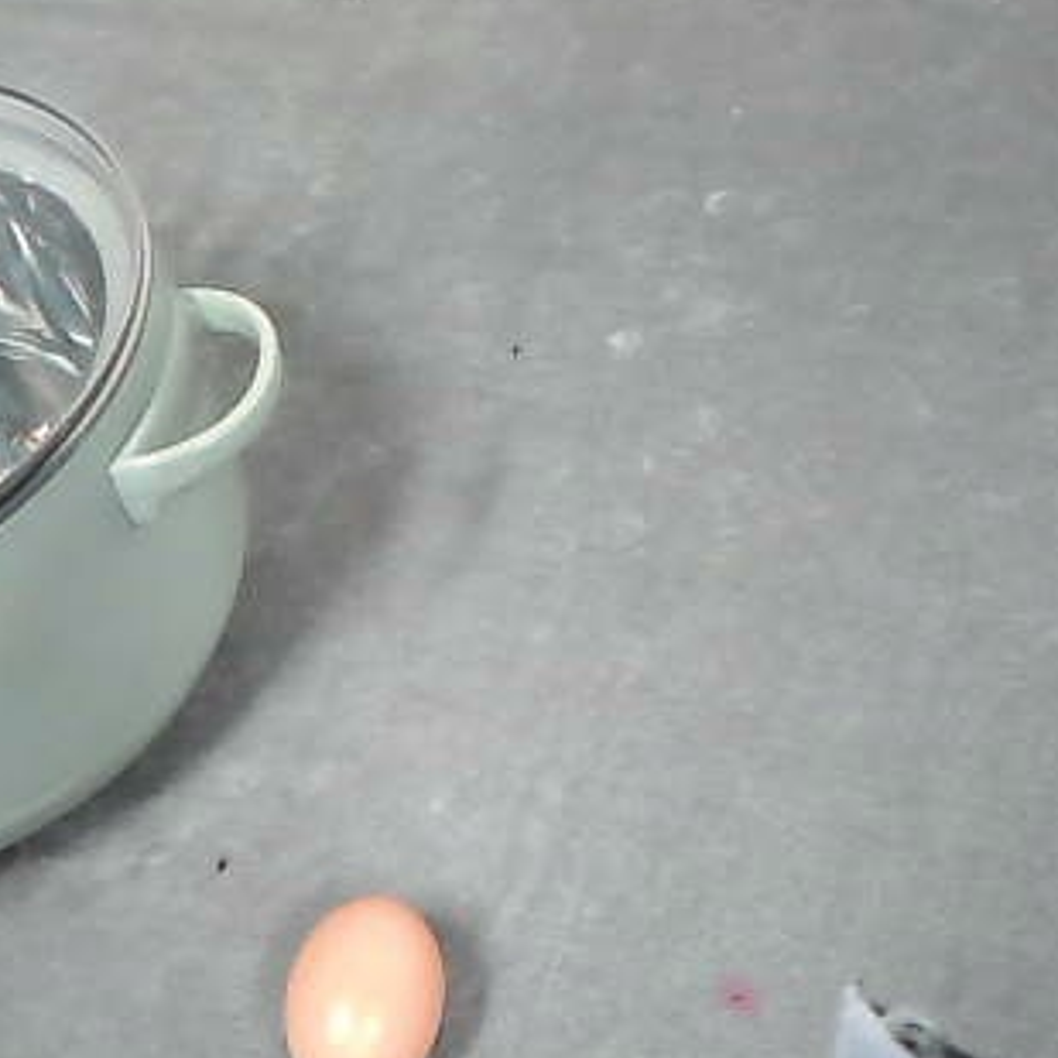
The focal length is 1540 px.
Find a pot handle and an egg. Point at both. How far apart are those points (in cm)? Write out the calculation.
Pot handle: pixel (159, 470), depth ~ 40.8 cm
Egg: pixel (364, 998), depth ~ 40.3 cm
Offset across the image ~ 14.9 cm
Depth offset = 40.8 - 40.3 = 0.5 cm
Total distance = sqrt(offset across the image**2 + depth offset**2) = sqrt(14.9**2 + 0.5**2) = 14.9 cm
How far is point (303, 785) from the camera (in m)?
0.487
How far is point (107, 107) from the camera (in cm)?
71.0
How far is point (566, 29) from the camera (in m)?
0.685
